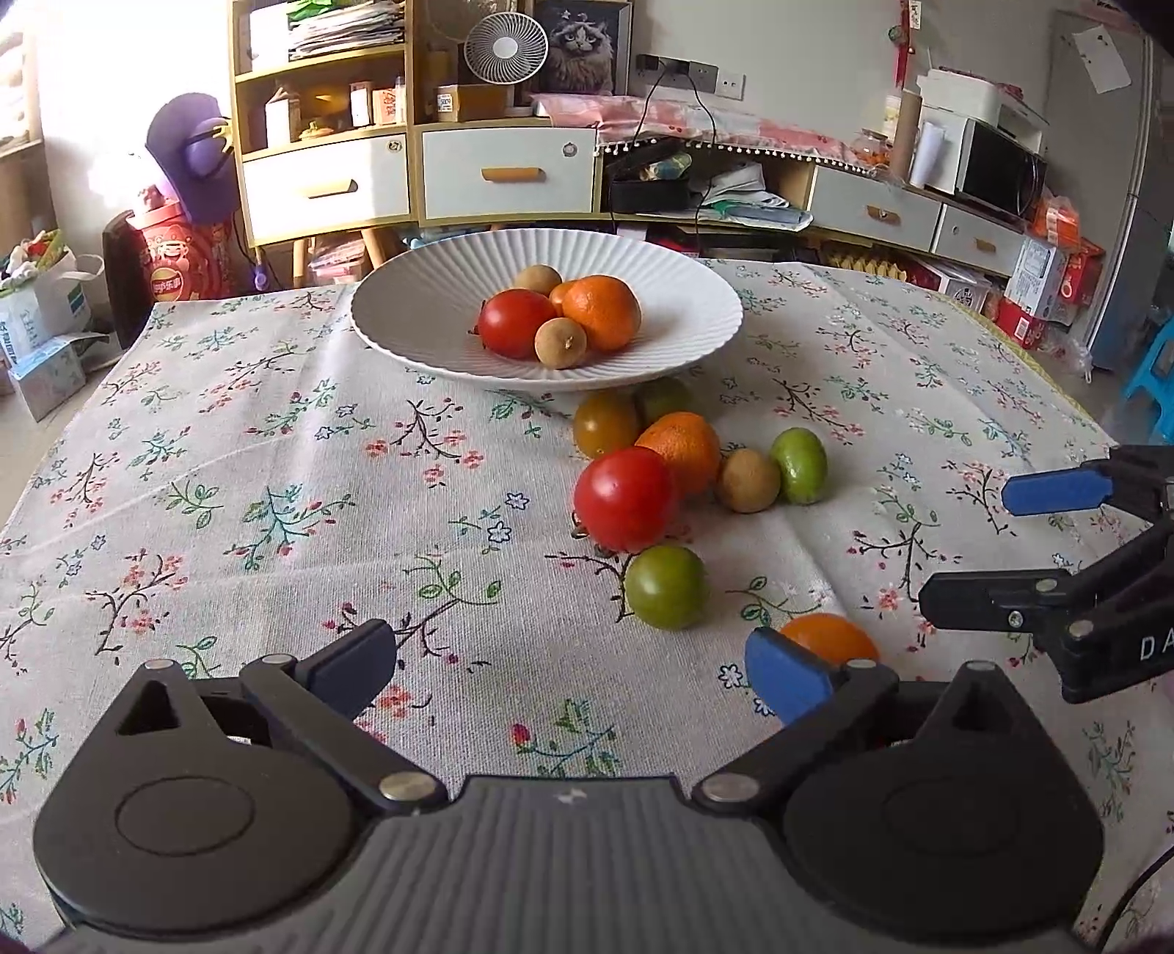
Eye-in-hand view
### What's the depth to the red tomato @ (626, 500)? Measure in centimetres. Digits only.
17.8

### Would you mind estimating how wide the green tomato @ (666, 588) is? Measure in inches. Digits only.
1.1

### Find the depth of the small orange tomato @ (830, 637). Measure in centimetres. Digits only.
14.6

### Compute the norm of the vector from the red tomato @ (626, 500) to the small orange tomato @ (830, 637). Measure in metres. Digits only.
0.078

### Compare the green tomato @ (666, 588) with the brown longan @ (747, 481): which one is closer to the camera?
green tomato

